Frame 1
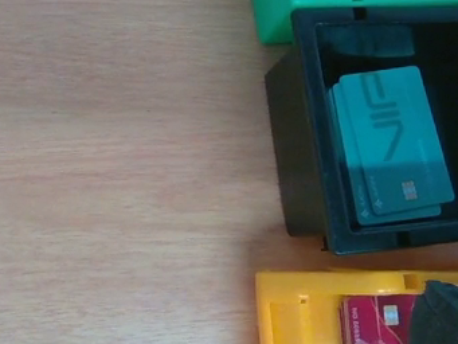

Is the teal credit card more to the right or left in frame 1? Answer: right
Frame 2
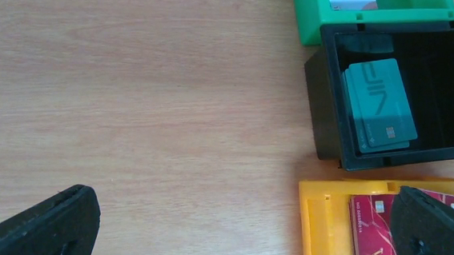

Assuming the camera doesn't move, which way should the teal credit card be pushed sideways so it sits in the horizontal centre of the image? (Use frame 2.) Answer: left
